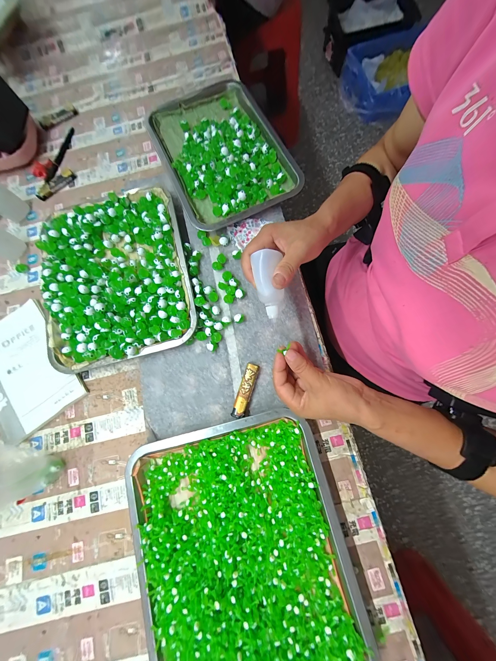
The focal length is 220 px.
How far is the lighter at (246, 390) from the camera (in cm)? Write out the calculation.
Edge pixels: (254, 364), (236, 418)
Real span ≈ 8.6 cm
Span in pixels = √((254 - 236)² + (418 - 364)²) = 57 px
Depth = focal length × real span / span in pixels = 220 × 8.6 / 57 = 33.2 cm
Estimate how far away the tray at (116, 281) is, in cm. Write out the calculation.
Edge pixels: (107, 195), (142, 357)
Real span ≈ 27.7 cm
Span in pixels = √((142 - 107)² + (357 - 195)²) = 166 px
Depth = focal length × real span / span in pixels = 220 × 27.7 / 166 = 36.7 cm
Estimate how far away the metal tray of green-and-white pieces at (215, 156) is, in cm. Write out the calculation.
Edge pixels: (198, 90), (256, 214)
Real span ≈ 24.4 cm
Span in pixels = √((256 - 198)² + (214 - 90)²) = 137 px
Depth = focal length × real span / span in pixels = 220 × 24.4 / 137 = 39.2 cm
